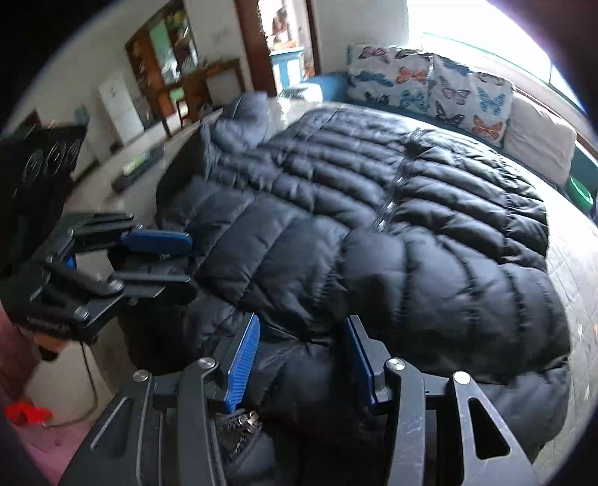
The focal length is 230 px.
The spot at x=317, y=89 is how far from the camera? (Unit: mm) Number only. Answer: 1067
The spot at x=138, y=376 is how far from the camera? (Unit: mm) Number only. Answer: 61
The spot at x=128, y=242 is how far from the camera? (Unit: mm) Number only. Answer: 139
